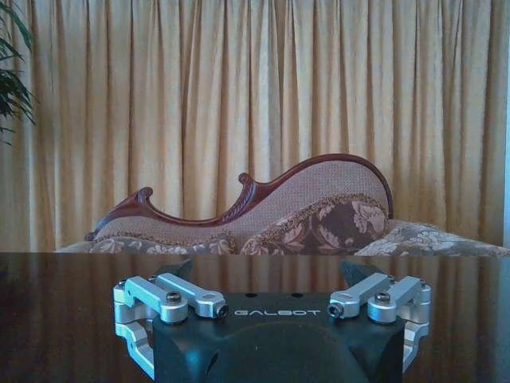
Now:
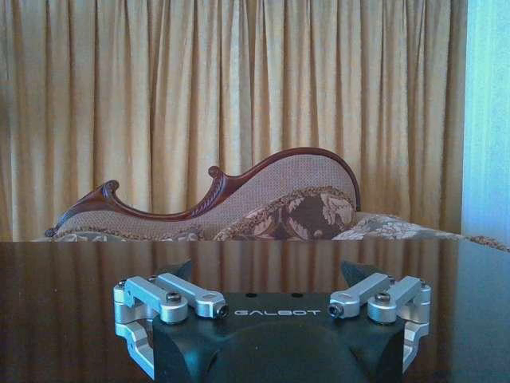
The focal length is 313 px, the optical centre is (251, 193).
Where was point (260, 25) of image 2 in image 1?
[289, 32]
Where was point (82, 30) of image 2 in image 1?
[119, 44]
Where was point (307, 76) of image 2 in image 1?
[337, 80]
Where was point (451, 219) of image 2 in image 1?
[491, 227]
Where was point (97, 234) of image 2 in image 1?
[133, 239]
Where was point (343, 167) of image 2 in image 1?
[375, 174]
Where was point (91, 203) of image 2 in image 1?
[126, 209]
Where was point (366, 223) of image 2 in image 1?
[400, 231]
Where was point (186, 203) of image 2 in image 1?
[216, 210]
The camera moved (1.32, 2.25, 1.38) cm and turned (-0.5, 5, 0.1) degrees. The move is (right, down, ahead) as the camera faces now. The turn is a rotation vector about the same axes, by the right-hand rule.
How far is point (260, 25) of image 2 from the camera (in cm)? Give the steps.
Match in image 1: (289, 32)
Lens distortion: small
With the camera's turn undone = (289, 32) rotated by (0.5, -5, -0.1) degrees = (261, 30)
Parallax in y = 30 - 25 = 5 px, too small to triangulate
Estimated depth ≈ 223.7 cm
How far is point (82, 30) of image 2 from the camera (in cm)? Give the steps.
Match in image 1: (119, 44)
Lens distortion: small
With the camera's turn undone = (119, 44) rotated by (0.5, -5, -0.1) degrees = (85, 34)
Parallax in y = 34 - 30 = 4 px, too small to triangulate
Estimated depth ≈ 214.0 cm
